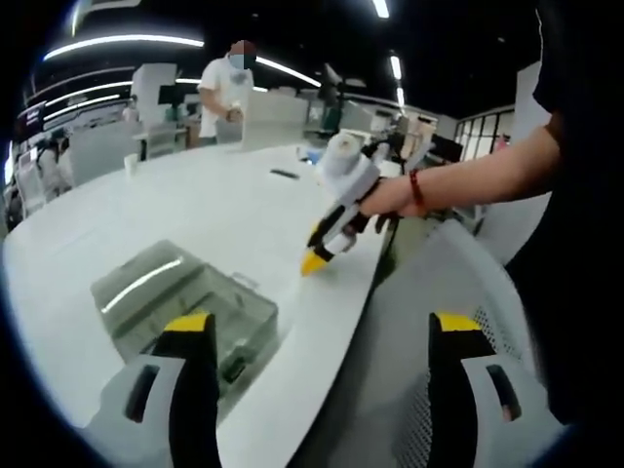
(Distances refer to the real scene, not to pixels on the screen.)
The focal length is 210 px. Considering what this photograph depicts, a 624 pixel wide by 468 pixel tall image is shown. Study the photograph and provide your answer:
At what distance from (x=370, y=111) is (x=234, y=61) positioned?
16.221 feet

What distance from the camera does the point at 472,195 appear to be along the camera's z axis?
0.202 metres

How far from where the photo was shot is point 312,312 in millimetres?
257

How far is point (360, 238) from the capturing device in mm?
440

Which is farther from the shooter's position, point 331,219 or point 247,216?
point 247,216

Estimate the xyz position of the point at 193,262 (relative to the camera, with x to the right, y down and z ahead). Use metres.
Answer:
(-0.174, 0.048, 0.243)

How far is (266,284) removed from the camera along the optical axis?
28.6cm

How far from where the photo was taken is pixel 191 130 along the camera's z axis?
11.104 feet

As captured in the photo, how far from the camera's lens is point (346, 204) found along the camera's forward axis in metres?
0.262

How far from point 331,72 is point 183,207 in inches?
75.65

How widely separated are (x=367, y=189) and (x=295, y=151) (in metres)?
1.102

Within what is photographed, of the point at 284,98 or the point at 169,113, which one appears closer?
the point at 284,98

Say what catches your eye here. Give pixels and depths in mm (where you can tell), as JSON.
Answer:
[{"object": "fixture", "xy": [185, 312]}, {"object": "counter", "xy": [205, 215], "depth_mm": 413}]

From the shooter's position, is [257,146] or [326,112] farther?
[326,112]

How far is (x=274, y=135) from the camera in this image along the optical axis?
4.062ft

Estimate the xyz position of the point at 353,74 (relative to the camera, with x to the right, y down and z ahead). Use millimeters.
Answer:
(833, -3885, 4187)

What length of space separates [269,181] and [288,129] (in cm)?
87.8

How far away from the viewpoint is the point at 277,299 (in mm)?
265
